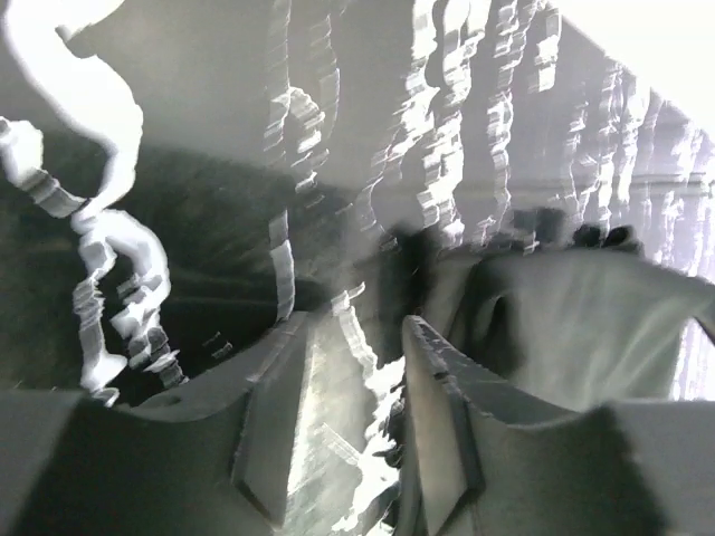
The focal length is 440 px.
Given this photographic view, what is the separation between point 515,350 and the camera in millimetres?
201

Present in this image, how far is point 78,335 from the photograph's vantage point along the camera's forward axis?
109mm

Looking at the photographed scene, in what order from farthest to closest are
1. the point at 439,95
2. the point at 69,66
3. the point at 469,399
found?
the point at 439,95, the point at 69,66, the point at 469,399

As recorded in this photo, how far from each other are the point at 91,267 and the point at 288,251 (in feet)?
0.19

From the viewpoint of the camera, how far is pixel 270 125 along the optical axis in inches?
5.33

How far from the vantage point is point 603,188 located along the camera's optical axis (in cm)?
29.5

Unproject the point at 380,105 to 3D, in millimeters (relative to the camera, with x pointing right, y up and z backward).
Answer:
(8, 62, -162)

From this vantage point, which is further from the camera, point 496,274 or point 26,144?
point 496,274

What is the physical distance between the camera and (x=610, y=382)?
26.1 cm

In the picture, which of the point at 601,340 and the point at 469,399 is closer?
the point at 469,399

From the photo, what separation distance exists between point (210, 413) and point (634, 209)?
0.36 metres

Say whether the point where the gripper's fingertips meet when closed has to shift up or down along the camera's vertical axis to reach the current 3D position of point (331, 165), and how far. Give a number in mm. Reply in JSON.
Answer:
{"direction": "up", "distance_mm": 56}

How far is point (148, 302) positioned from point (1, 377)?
35 millimetres

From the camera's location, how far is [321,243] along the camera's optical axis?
0.15 meters

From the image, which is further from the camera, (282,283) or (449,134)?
(449,134)

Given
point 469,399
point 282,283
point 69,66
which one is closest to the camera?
point 469,399

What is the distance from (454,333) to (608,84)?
0.692ft

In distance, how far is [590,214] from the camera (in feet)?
0.94

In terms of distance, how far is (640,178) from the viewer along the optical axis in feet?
1.10

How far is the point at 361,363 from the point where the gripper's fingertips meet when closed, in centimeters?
2.8

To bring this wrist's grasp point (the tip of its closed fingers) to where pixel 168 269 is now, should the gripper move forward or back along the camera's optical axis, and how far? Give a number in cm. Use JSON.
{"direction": "back", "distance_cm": 2.9}

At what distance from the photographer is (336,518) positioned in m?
0.17

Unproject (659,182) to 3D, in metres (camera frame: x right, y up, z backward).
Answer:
(0.254, 0.076, -0.365)

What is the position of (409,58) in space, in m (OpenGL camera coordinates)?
(0.019, 0.083, -0.168)

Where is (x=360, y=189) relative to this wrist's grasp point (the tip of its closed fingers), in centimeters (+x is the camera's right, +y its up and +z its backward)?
(0.2, 5.0, -1.2)

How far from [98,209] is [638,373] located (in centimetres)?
30.9

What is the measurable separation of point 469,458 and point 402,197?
0.13 meters
